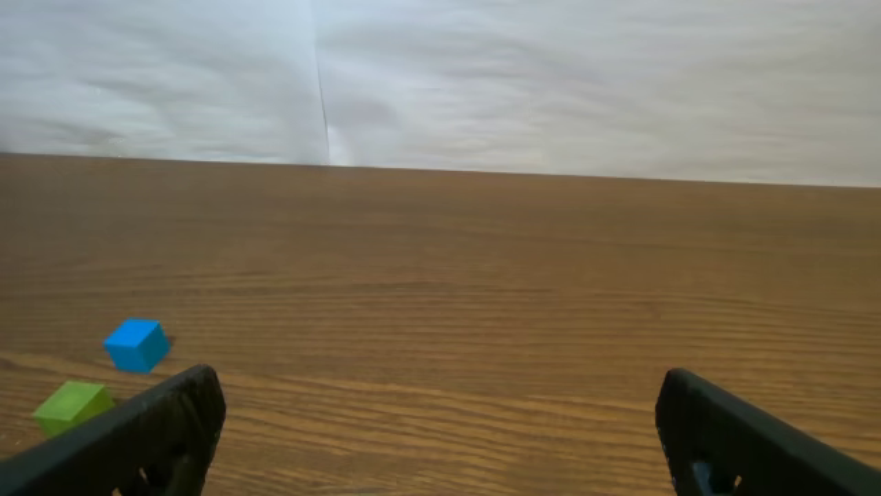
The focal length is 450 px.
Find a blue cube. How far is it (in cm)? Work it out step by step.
Pixel: (136, 346)
Edges: (116, 367), (159, 324)
Size in pixels = sqrt((159 - 116)^2 + (367 - 324)^2) = 61 px
Real size ≈ 4.2 cm
Depth = focal length * real size / size in pixels = 450 * 4.2 / 61 = 31.0 cm
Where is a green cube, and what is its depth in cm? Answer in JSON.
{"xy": [73, 404], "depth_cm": 26.9}
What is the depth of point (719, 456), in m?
0.076
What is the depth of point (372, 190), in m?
0.583
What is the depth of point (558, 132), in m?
0.596
